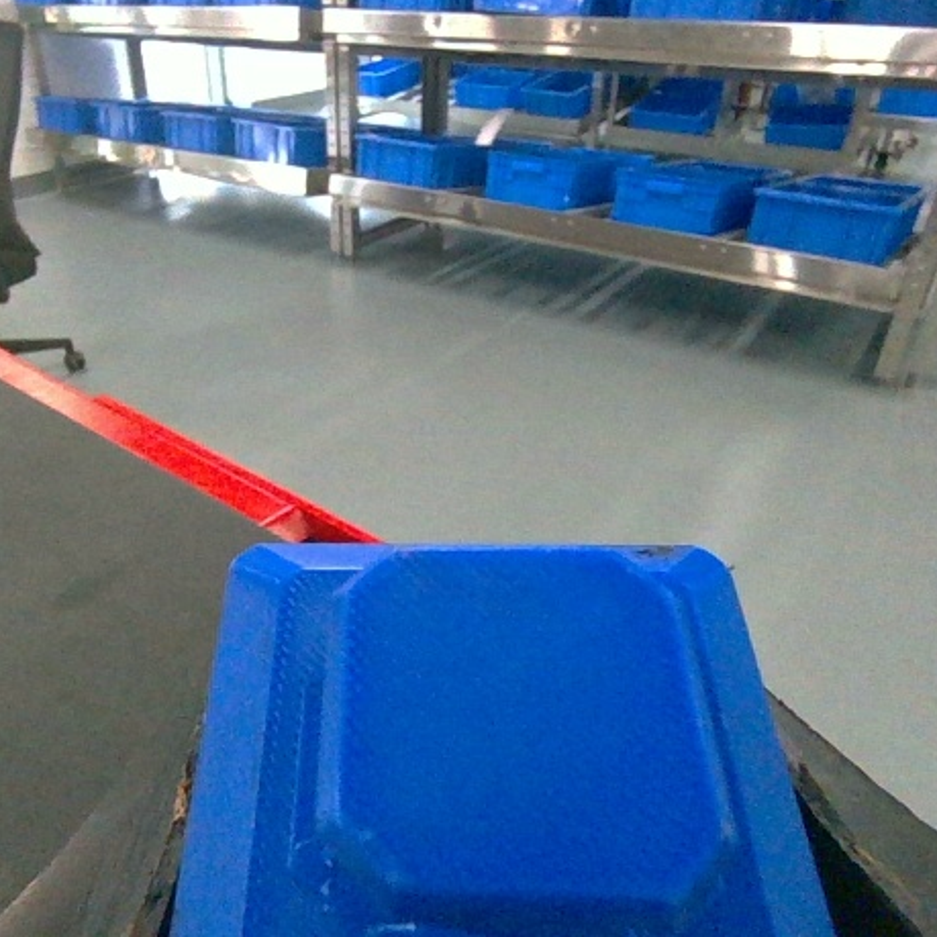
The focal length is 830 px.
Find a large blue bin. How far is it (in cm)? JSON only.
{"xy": [462, 742], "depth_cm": 6.5}
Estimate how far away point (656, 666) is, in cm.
6.9
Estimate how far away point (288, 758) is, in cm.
6.5
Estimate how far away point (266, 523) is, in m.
0.50
